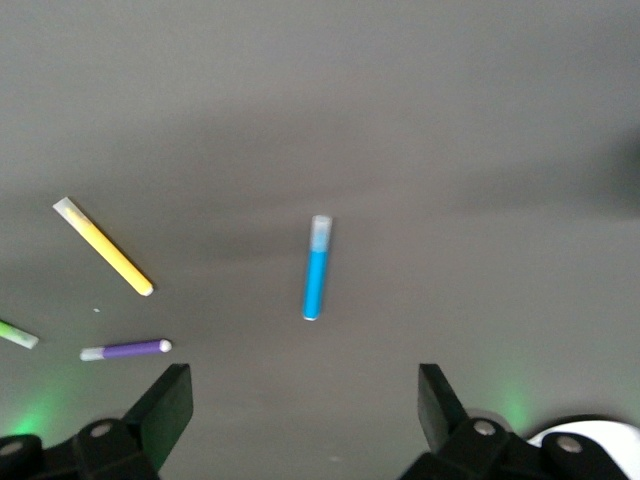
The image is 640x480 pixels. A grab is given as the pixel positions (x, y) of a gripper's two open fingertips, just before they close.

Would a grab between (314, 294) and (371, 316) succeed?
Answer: No

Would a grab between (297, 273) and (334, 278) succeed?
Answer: Yes

